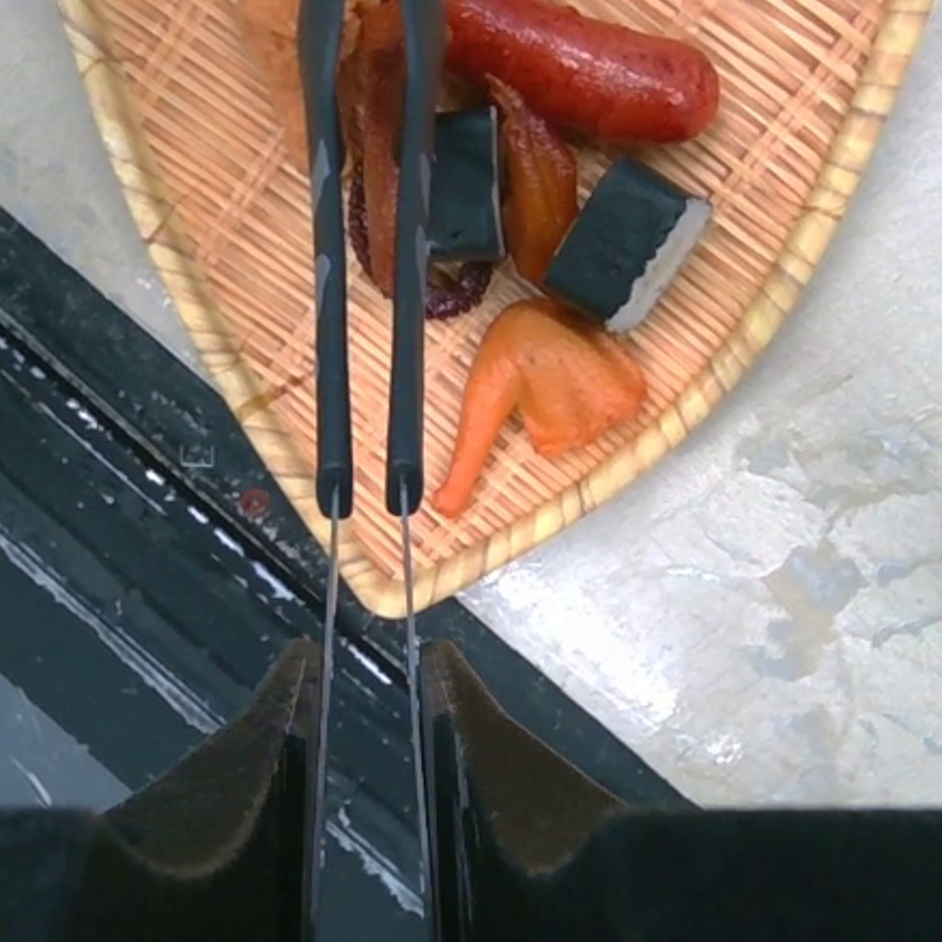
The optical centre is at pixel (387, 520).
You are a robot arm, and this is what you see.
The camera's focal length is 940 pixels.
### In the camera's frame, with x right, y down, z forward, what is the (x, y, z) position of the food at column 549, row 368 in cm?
(4.6, -4.3, 26.7)

